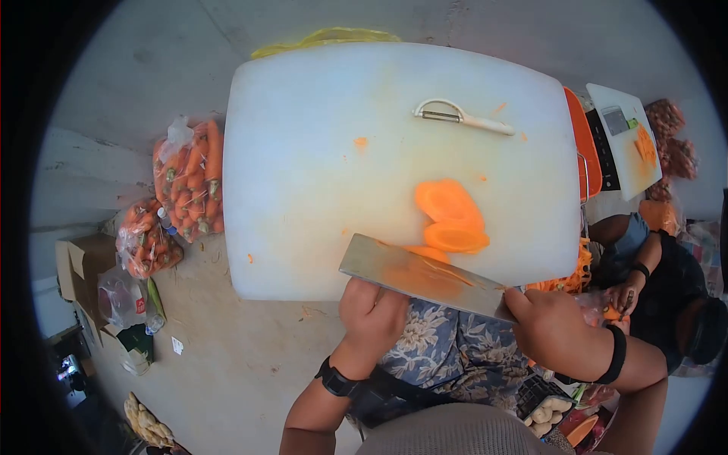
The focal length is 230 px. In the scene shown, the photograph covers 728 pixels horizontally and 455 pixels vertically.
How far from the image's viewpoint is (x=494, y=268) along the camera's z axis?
302mm

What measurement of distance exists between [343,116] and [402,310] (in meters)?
0.244

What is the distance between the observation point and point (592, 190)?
426 millimetres

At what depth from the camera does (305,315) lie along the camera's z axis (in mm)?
749

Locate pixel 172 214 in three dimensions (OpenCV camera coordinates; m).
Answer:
(-0.637, -0.078, 0.477)

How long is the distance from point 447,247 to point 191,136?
2.081ft

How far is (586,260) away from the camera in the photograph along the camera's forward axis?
1.618 feet

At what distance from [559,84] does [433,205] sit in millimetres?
358

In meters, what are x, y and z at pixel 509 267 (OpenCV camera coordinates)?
(0.180, 0.039, 0.301)

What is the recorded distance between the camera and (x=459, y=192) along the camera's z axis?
0.270 metres

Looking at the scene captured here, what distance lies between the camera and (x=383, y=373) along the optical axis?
0.331 m

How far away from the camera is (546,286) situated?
0.531m

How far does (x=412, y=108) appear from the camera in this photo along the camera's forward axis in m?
0.257

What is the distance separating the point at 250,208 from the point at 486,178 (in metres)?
0.313

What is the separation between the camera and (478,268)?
0.302 metres

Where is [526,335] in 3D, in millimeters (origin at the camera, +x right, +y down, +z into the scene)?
(139, 92, 184)
